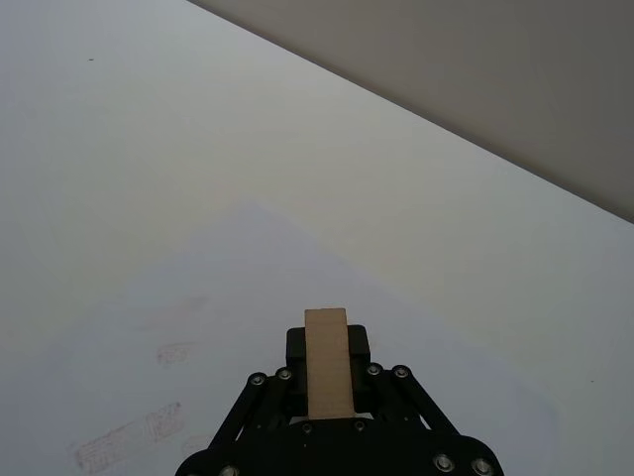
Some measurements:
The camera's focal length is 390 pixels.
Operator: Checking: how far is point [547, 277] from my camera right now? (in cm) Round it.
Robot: It's about 24 centimetres away.
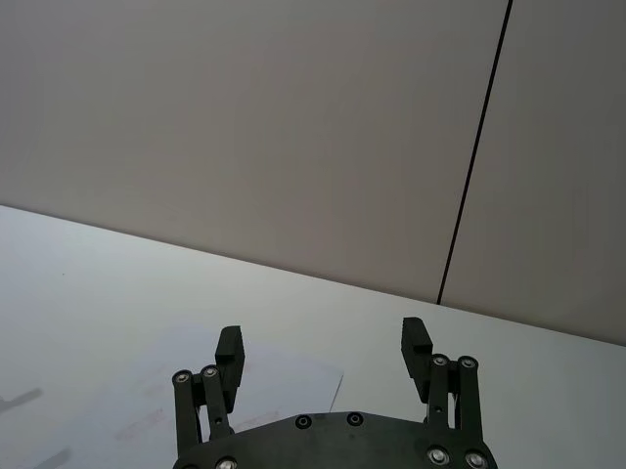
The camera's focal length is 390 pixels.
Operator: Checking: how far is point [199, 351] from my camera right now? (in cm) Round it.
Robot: It's about 42 centimetres away.
